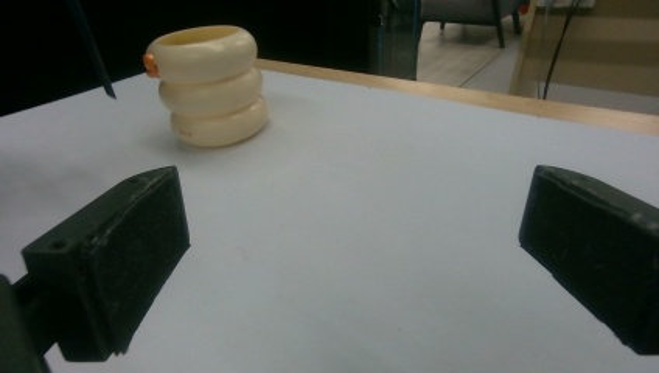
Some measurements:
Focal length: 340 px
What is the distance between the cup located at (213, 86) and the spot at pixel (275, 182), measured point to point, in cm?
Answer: ~11 centimetres
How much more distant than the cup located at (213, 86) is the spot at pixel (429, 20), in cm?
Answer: ~284 centimetres
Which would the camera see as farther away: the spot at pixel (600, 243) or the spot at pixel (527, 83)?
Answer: the spot at pixel (527, 83)
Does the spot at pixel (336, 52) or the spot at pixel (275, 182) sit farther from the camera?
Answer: the spot at pixel (336, 52)
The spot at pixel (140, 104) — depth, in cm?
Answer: ~47 centimetres
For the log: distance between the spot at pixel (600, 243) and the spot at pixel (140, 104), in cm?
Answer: ~53 centimetres
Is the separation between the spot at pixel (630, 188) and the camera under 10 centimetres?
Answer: no
